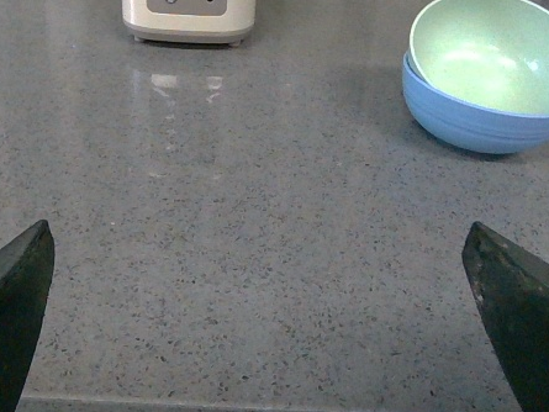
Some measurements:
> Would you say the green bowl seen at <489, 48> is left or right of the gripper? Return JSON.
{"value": "right"}
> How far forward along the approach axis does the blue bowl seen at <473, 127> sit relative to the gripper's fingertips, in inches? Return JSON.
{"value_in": 9.4}
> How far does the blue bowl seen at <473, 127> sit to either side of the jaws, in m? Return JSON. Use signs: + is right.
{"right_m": 0.188}
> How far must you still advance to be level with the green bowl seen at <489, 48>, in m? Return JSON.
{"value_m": 0.346}
